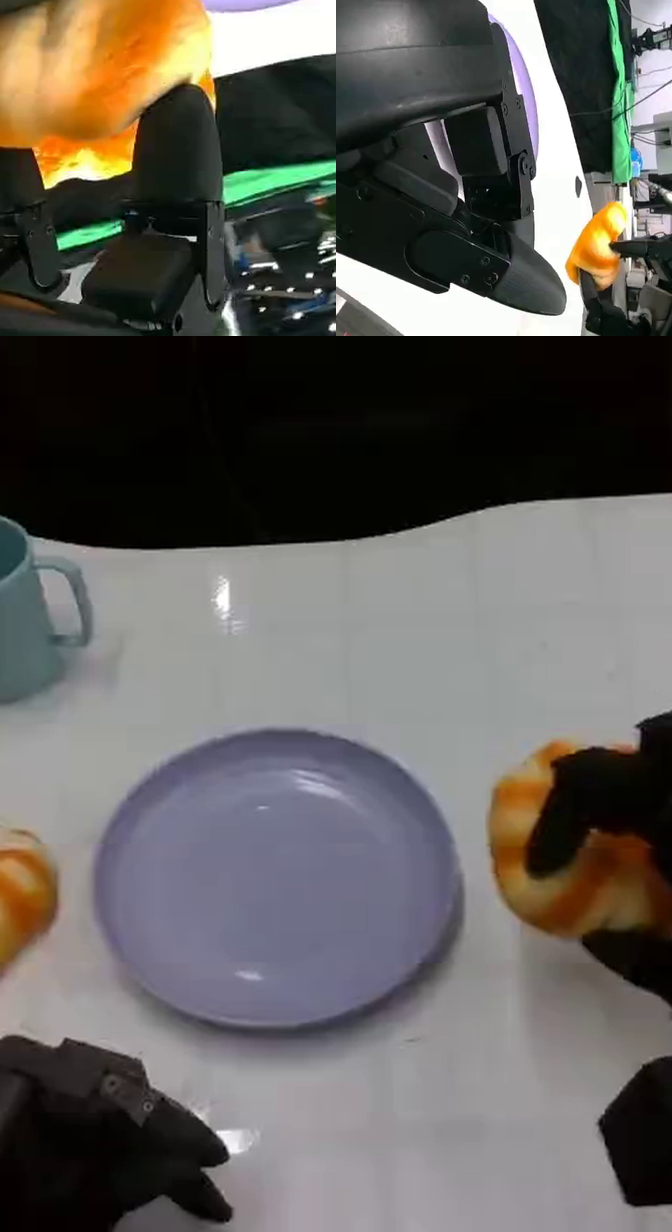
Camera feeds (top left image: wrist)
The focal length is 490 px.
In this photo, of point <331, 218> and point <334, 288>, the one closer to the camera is point <331, 218>.
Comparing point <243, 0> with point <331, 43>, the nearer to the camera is point <243, 0>.
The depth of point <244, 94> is 87.1 cm.
